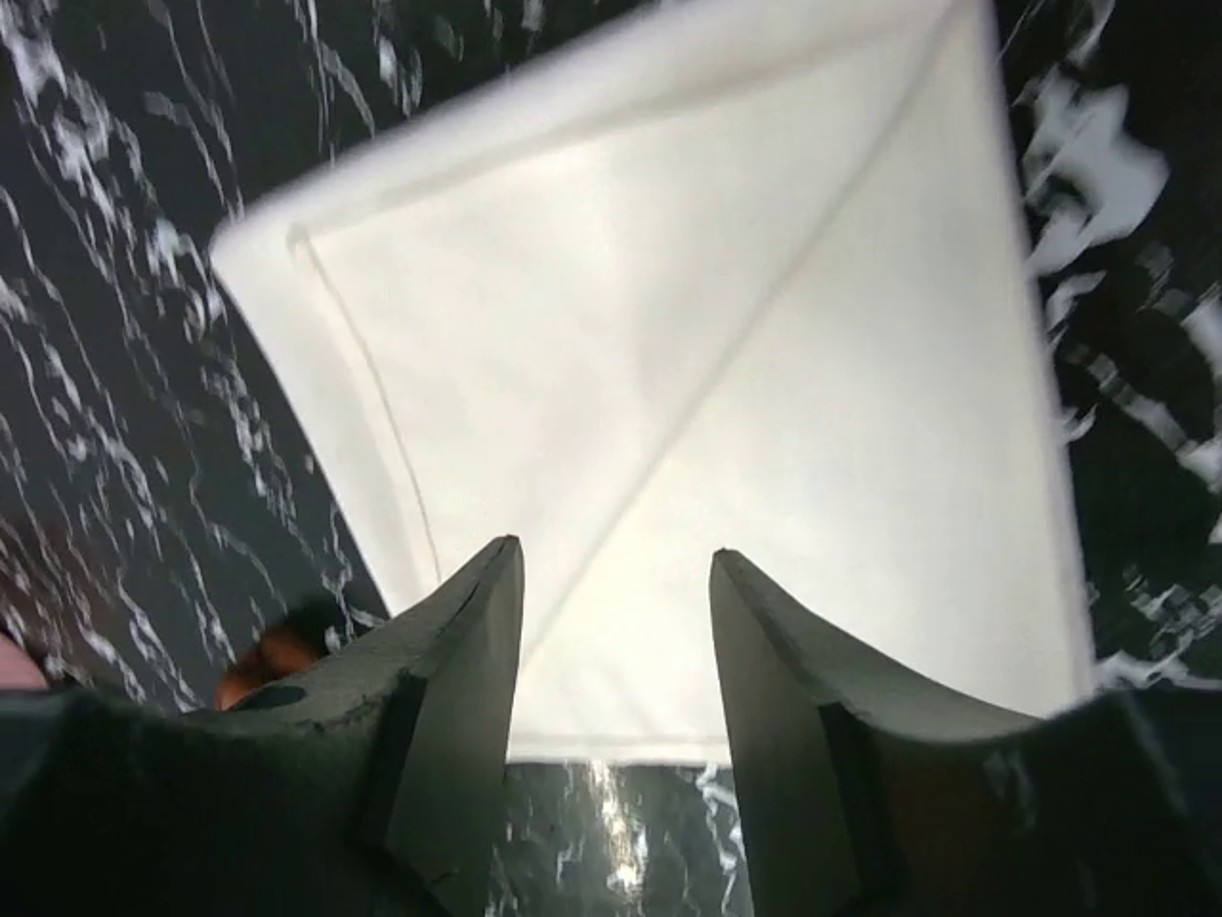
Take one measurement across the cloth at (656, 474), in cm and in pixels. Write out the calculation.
True span ≈ 24.8 cm
Endpoints: (584, 47), (705, 761)
Apparent span = √((705 − 584)² + (761 − 47)²) = 724 px
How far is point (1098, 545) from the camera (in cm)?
20.0
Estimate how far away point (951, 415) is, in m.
0.20
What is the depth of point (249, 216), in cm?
27.0
